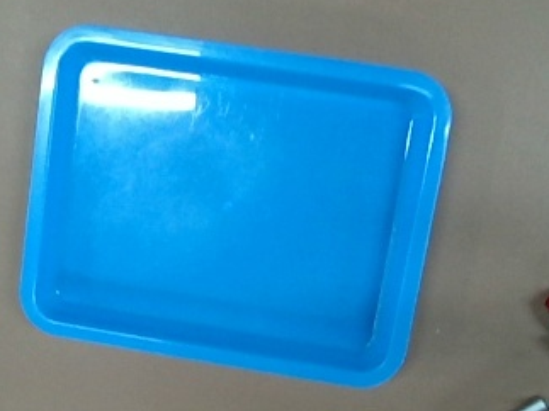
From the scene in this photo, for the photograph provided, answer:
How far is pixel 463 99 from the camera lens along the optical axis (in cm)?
56.4

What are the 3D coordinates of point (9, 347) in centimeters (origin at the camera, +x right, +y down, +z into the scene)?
(-24.5, 13.1, 58.6)

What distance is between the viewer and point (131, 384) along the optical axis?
0.590 m

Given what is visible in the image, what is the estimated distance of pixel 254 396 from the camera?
59.1cm

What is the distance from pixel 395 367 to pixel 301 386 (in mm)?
88

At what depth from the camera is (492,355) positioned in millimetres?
587

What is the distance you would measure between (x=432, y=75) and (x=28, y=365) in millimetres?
441

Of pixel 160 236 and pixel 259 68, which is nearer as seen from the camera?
pixel 259 68

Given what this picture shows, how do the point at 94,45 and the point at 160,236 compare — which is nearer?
the point at 94,45

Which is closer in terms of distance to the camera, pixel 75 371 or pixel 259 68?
pixel 259 68

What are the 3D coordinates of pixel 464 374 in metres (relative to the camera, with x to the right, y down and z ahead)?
(0.167, 0.149, 0.589)

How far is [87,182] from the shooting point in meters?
0.569

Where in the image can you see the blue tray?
(233, 95)

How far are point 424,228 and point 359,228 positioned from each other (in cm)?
5.7

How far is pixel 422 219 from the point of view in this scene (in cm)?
54.4

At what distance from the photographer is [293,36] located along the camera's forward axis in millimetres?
558

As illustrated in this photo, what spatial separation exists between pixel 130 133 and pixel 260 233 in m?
0.143

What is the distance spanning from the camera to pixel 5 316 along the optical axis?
58.3cm
